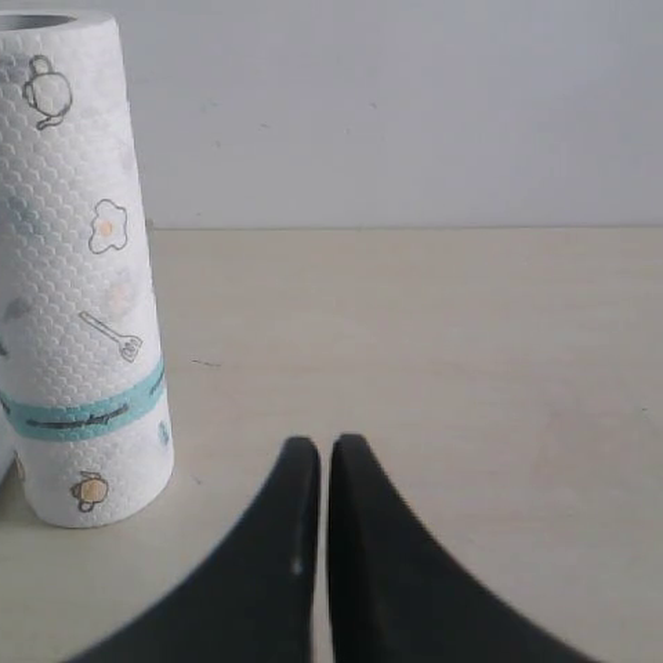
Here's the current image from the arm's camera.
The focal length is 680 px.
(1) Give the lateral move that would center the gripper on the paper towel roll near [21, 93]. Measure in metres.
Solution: From here, 0.115 metres to the left.
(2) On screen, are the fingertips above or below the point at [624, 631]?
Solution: The fingertips appear above the point at [624, 631] in the picture.
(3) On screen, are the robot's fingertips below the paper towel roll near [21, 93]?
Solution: Yes.
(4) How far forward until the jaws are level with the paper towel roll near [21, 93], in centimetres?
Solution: That'd be 17.1 centimetres.
